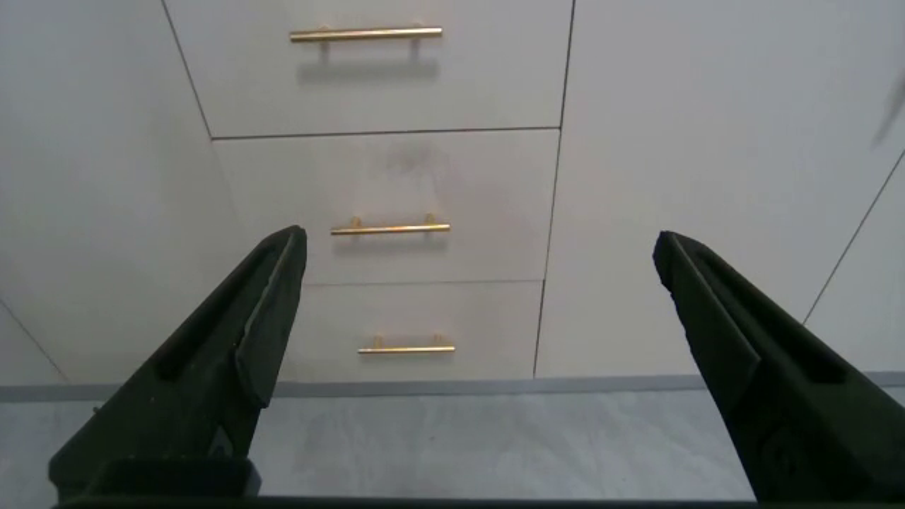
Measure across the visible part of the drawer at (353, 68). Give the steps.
Physical span ≈ 39.8 cm
Edges: (188, 68), (564, 68)
Span in pixels = 564 − 188 = 376 px
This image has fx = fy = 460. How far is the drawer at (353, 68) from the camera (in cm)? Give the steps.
Distance from the camera = focal length × physical span / span in pixels = 460 × 39.8 / 376 = 48.7 cm
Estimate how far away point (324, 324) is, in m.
0.735
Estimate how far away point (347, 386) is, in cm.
87.4
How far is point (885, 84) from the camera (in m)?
0.508
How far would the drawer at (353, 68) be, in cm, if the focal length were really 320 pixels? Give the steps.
Distance from the camera = focal length × physical span / span in pixels = 320 × 39.8 / 376 = 33.9 cm
